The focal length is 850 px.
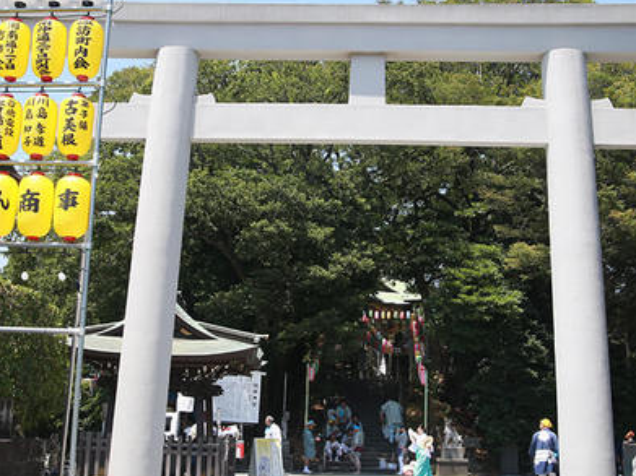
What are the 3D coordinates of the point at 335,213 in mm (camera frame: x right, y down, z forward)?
(598, -808, 27953)

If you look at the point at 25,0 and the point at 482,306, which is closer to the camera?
the point at 25,0

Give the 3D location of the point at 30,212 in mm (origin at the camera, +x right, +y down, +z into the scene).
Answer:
(-2562, -237, 7738)

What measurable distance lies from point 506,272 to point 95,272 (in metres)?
13.3

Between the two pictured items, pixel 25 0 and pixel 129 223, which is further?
pixel 129 223

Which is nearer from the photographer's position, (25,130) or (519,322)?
(25,130)

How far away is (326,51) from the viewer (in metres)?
11.7

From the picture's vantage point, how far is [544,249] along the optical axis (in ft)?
84.0

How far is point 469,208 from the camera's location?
28.2 metres

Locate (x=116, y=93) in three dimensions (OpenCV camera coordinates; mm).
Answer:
(-7426, -5354, 31648)

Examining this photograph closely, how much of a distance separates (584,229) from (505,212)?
17.8 metres

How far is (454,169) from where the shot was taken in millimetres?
28637

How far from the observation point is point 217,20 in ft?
38.9

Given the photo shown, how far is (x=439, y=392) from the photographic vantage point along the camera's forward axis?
29722 millimetres

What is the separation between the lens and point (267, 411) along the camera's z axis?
99.1 feet

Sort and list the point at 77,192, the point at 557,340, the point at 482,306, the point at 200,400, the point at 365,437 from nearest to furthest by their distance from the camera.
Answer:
the point at 77,192, the point at 557,340, the point at 200,400, the point at 482,306, the point at 365,437

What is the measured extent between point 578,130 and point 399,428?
18.8 meters

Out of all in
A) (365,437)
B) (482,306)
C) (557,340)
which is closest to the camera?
(557,340)

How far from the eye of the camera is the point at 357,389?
34.2m

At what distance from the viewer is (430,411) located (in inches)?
1156

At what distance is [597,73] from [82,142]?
2429 centimetres

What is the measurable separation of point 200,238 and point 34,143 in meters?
20.5

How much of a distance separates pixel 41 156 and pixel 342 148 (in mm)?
22959
